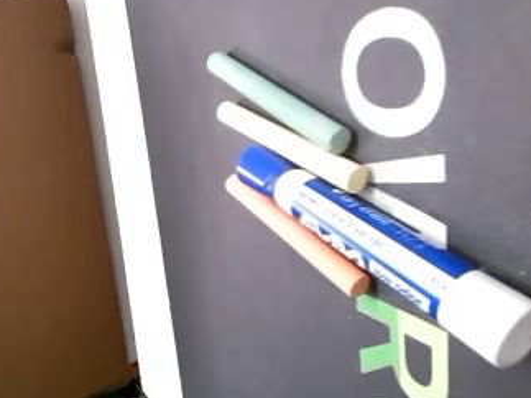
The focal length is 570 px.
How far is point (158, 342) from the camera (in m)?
0.422
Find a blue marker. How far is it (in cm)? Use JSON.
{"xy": [495, 321], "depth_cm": 13.7}
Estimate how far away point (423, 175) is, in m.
0.168
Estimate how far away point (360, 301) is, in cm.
20.6
